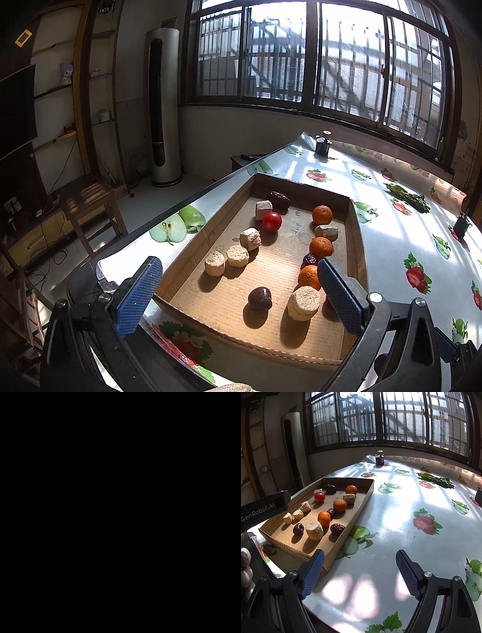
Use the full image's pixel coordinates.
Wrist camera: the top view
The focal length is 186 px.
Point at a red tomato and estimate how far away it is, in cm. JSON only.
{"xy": [272, 222], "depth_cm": 26.0}
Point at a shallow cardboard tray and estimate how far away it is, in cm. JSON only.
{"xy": [357, 241], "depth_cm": 22.7}
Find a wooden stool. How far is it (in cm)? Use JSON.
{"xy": [90, 201], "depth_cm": 79.1}
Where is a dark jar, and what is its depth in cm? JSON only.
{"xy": [323, 145], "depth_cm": 64.1}
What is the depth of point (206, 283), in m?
0.197
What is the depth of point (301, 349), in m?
0.131
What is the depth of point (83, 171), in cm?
131.0
